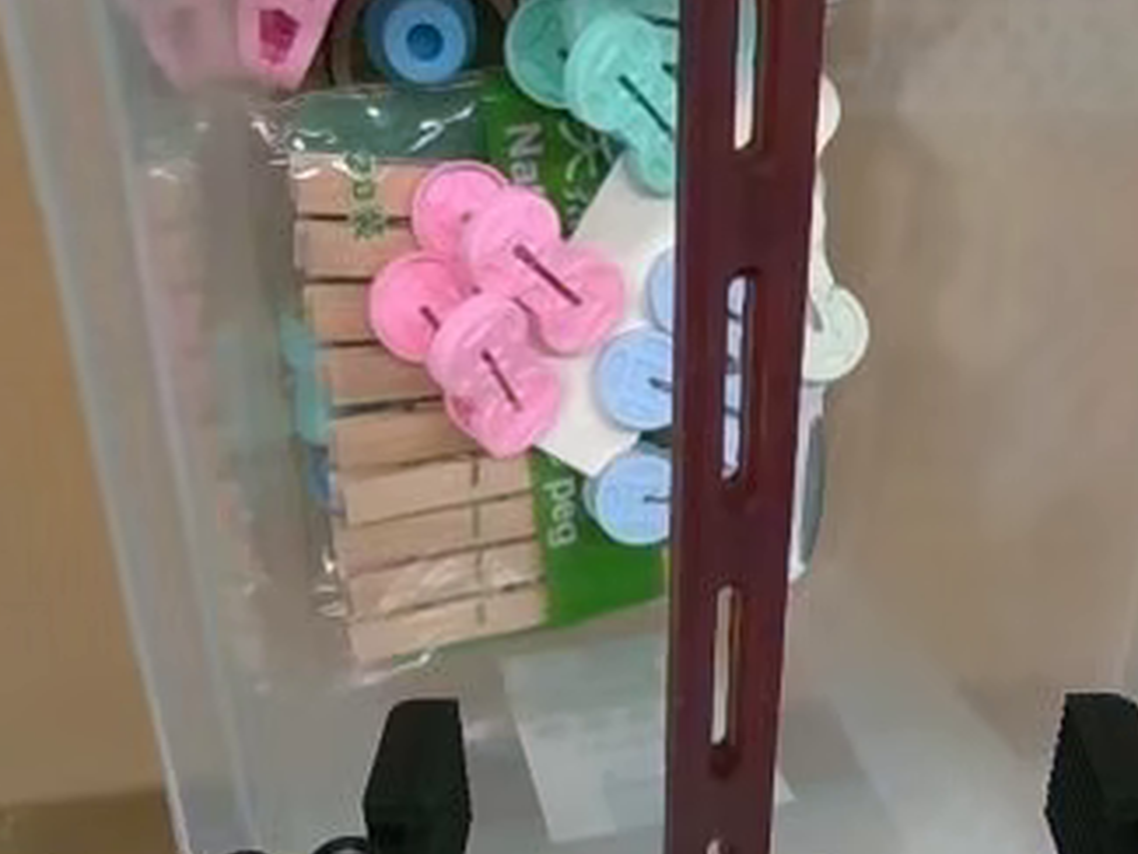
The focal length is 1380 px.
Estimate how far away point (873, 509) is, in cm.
41.1
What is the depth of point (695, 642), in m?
0.219
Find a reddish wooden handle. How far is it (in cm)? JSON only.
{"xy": [719, 355], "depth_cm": 19.7}
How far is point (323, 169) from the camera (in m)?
0.303
